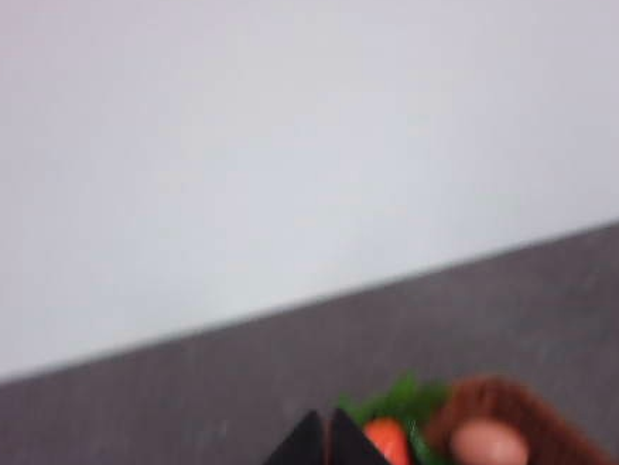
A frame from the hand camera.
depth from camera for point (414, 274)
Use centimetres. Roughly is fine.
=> 86 cm.
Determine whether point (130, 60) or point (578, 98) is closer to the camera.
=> Point (130, 60).
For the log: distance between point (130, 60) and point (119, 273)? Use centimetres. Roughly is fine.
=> 23 cm.
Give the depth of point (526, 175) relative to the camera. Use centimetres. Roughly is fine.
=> 86 cm.
